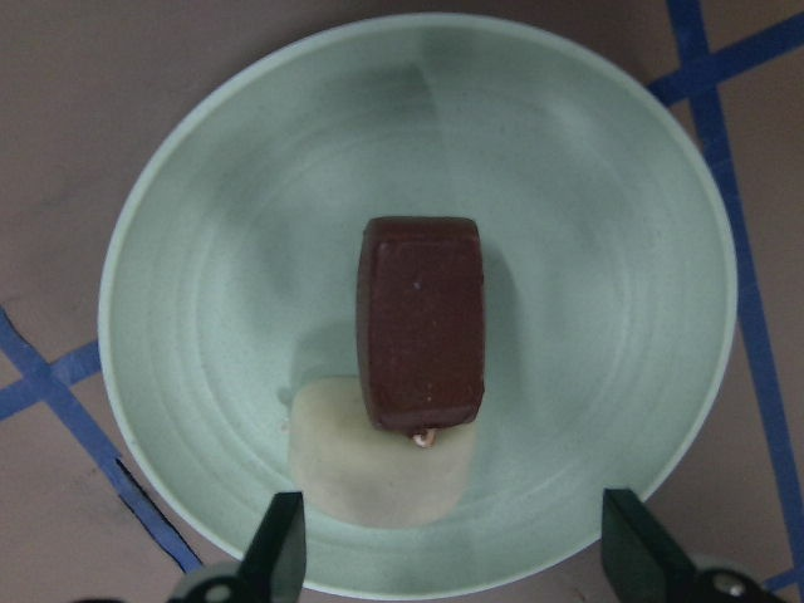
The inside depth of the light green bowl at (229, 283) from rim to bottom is 2.4 cm.
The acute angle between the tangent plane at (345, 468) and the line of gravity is 70 deg.
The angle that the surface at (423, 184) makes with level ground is 1 deg.
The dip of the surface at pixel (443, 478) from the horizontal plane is 28 deg.
